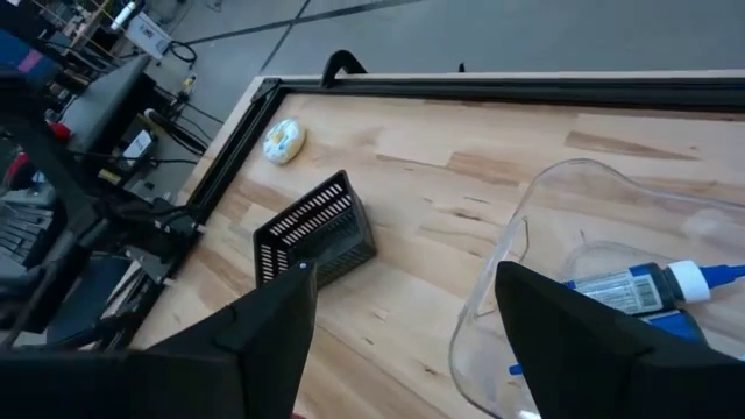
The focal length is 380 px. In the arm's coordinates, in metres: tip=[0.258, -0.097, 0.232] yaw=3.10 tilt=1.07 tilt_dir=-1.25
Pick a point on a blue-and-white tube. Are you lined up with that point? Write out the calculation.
Blue-and-white tube: pixel (640, 285)
Spot straight below the gripper: (572, 395)
Gap right in the picture ≈ 0.067 m
Gap up in the picture ≈ 0.056 m
Picture right, in the arm's axes = (cos(yaw), sin(yaw)) = (cos(3.10), sin(3.10)) = (-0.999, 0.042)
Picture up, in the arm's axes = (-sin(yaw), cos(yaw)) = (-0.042, -0.999)
Move = gap right · picture right + gap up · picture up = 0.067 · (-0.999, 0.042) + 0.056 · (-0.042, -0.999) = (-0.069, -0.053) m
Goal = tip + move = (0.258, -0.097) + (-0.069, -0.053) = (0.189, -0.150) m
Length of the move = √((-0.069)² + (-0.053)²) = 0.087 m
Lined up (within 0.02 m)? 0.087 ≥ 0.02, so no
